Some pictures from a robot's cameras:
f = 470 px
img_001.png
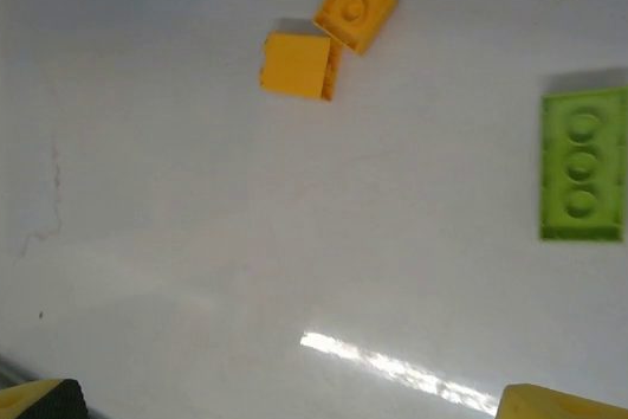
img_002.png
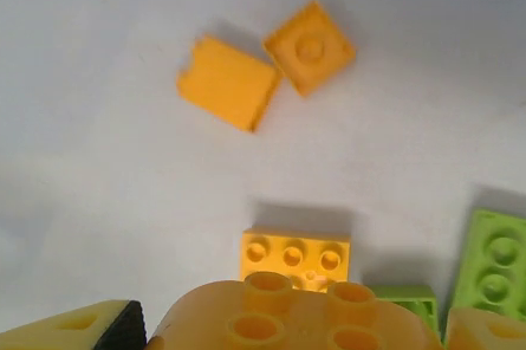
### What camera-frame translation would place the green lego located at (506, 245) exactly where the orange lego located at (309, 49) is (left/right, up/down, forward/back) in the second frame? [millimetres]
84 mm to the left; 86 mm up; 11 mm forward

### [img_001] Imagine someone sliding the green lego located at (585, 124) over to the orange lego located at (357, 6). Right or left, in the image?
Left

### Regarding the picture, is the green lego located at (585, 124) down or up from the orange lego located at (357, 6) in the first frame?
Down

